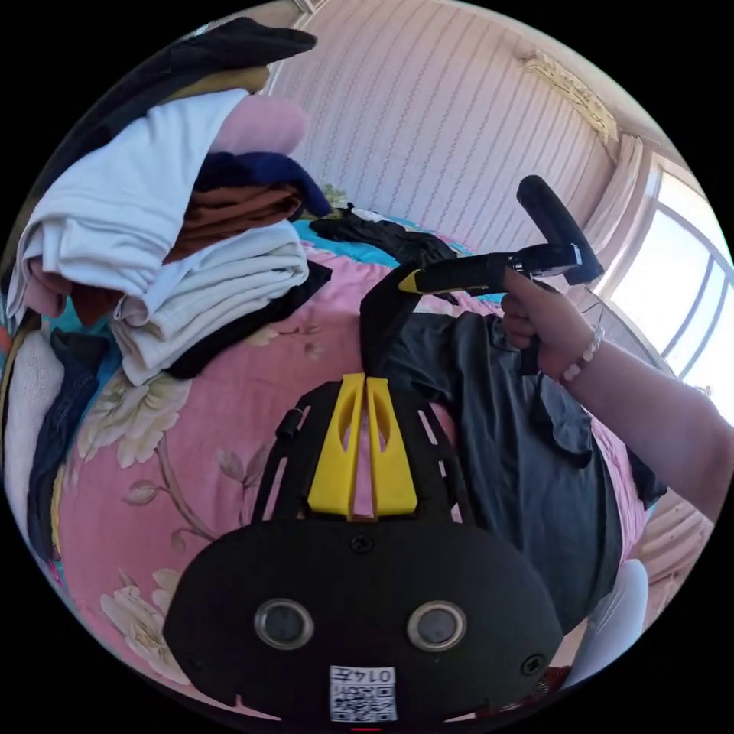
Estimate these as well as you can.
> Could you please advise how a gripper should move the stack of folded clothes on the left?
Support the stack from underneath and keep it level so the folded clothes don't topple.
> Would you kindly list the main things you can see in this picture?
There are folded clothes, a dark garment, a floral bedspread, a black and yellow gripper, a person's arm and a window.
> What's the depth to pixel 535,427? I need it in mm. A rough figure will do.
309 mm.
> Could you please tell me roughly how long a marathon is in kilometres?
About 42 kilometres.
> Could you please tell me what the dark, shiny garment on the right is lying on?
On the pink floral bedspread.
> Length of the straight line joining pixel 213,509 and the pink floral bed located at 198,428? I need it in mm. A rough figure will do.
81 mm.
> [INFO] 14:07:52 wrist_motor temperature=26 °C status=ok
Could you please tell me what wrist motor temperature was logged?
26 °C
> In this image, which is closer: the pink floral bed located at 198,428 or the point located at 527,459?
The pink floral bed.
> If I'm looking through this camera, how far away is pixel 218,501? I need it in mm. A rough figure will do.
131 mm.
